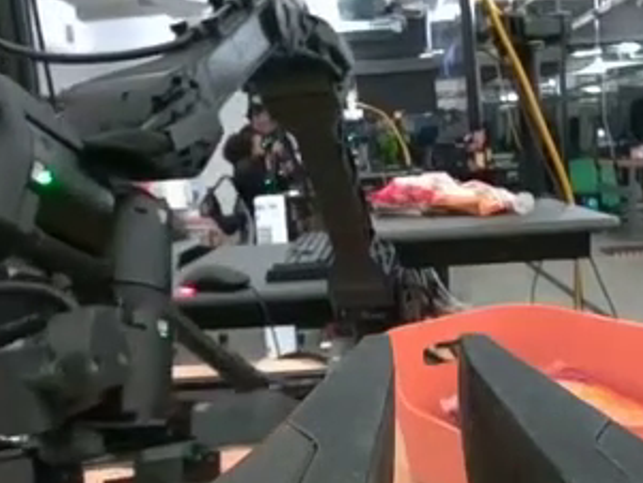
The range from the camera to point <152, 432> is 12.3 in.
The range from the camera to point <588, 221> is 41.3 in.
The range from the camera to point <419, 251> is 41.3 in.
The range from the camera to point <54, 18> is 192.3 in.
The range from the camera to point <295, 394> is 30.3 in.
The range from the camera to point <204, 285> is 44.3 in.
